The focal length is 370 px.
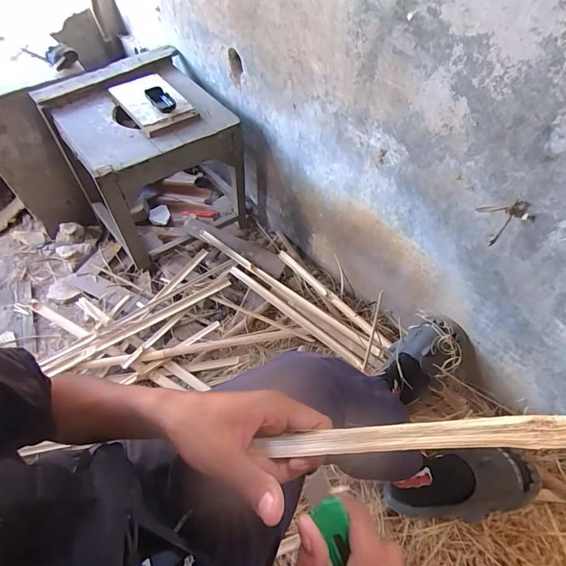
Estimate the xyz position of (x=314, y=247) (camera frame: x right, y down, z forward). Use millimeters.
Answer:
(104, -116, 1204)

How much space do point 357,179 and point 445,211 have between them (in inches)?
9.01

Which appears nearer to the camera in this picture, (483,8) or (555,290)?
(483,8)

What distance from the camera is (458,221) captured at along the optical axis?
0.721 metres

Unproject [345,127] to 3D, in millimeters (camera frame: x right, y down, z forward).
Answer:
(137, -338, 807)

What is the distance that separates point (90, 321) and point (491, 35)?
1.143 metres

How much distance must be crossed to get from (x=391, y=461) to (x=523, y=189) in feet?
1.660

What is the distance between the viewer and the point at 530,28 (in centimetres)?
47.0

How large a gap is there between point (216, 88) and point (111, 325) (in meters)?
0.769

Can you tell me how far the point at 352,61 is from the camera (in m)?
0.705

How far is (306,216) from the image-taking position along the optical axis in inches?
45.09

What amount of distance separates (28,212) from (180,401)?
1325 millimetres

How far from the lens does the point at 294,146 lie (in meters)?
0.987

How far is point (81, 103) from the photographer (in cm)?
104.6

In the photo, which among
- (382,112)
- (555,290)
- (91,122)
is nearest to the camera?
(555,290)

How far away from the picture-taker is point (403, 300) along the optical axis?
986 millimetres

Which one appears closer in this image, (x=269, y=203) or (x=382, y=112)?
(x=382, y=112)

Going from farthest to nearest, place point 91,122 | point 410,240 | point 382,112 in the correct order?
point 91,122
point 410,240
point 382,112

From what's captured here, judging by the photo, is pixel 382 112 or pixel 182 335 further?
pixel 182 335

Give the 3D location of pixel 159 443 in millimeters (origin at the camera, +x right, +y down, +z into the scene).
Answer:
(-160, 207, 479)

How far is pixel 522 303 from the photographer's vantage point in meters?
0.709

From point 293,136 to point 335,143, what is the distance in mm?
154

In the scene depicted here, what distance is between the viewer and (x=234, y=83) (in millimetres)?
1051
